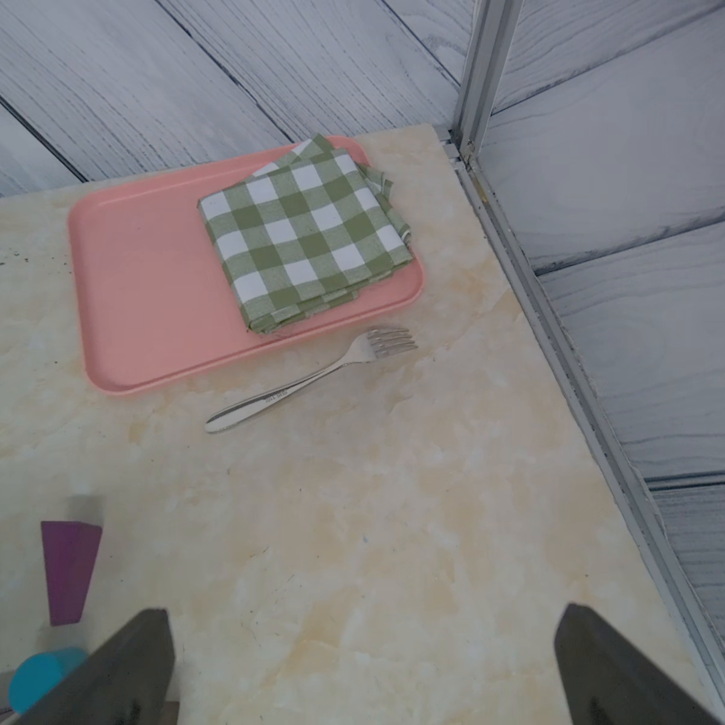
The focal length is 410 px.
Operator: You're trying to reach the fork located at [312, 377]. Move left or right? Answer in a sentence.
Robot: To reach the fork located at [312, 377], the hand has to go left.
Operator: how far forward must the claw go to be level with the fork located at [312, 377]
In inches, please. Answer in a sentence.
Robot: Ignoring sideways offset, the fork located at [312, 377] is ahead of the fingertips along the gripper's axis by 9.9 inches.
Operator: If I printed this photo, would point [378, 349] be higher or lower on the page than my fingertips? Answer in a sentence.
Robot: In the photo, point [378, 349] appears higher than the fingertips.
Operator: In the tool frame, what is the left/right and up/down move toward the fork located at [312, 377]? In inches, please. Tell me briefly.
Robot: Go 2.0 inches left and 2.5 inches down.
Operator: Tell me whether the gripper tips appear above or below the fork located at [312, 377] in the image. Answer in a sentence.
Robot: In the image, the gripper tips are below the fork located at [312, 377].
